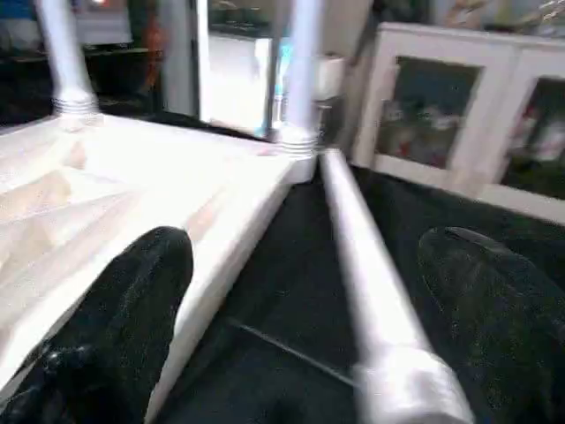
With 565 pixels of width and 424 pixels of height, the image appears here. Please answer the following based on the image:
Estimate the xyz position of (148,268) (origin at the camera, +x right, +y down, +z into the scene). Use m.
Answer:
(-0.028, 0.012, 0.075)

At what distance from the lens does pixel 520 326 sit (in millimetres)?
68

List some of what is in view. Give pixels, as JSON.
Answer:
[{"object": "loose leg", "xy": [357, 257]}]

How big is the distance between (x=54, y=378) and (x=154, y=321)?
24 millimetres

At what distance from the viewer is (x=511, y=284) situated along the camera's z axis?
7.0 centimetres

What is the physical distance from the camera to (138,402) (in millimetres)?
69

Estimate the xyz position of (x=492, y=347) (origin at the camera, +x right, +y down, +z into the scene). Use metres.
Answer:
(0.046, 0.029, 0.074)

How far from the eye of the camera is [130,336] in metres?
0.065

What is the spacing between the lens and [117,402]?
63 mm

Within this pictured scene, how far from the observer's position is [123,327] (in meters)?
0.062

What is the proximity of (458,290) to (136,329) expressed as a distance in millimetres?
73

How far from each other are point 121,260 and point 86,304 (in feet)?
0.046

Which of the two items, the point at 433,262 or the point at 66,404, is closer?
the point at 66,404

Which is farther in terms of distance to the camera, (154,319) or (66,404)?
(154,319)

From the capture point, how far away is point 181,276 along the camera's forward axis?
9.0 centimetres

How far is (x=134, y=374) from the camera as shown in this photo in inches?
2.65

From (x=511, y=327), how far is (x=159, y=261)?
0.075 metres

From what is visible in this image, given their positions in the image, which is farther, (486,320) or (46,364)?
(486,320)
